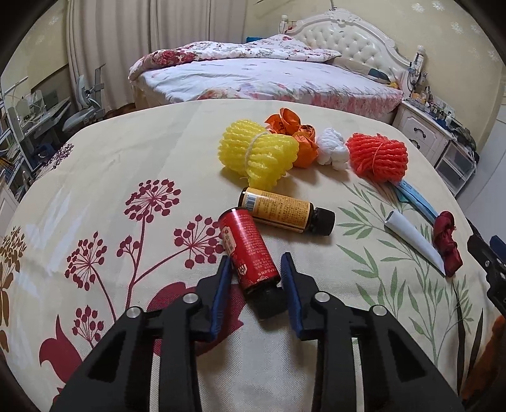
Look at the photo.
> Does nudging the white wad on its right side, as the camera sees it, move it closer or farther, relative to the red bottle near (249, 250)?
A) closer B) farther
A
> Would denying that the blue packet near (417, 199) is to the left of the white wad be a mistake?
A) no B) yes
A
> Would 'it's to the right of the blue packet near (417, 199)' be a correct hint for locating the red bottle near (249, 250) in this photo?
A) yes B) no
B
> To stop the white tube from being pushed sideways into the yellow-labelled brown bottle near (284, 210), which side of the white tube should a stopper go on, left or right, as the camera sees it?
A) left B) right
A
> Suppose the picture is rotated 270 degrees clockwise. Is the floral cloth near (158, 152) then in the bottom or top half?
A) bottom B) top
A
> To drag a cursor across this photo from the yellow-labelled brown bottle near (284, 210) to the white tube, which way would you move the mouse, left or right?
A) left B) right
B
